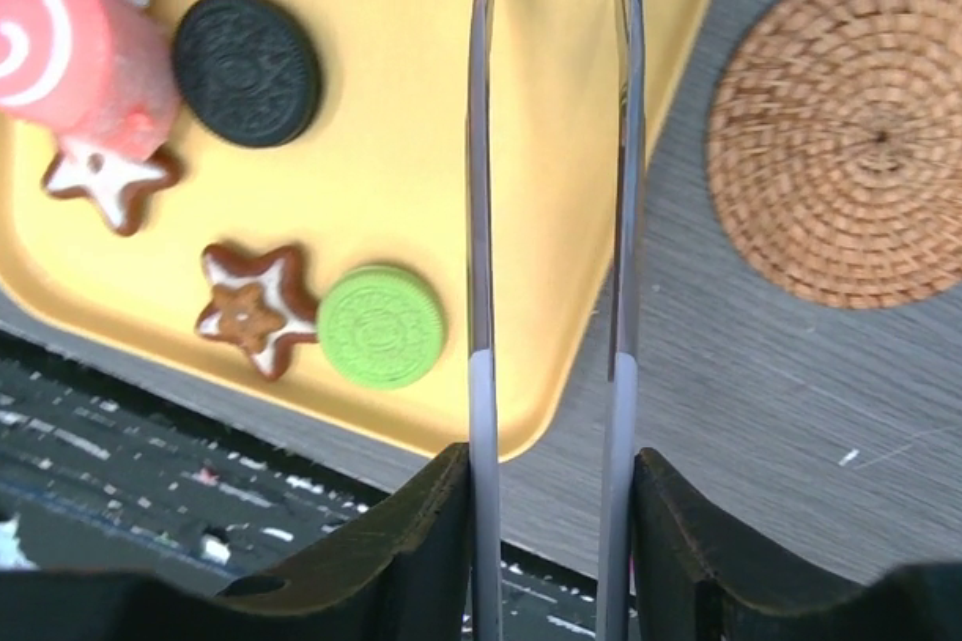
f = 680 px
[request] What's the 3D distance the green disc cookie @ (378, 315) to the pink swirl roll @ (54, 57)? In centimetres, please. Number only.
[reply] 11.5
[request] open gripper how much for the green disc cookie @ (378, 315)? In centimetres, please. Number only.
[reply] 4.4
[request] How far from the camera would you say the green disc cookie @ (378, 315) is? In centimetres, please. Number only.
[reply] 23.9
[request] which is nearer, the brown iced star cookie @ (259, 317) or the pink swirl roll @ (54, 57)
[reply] pink swirl roll
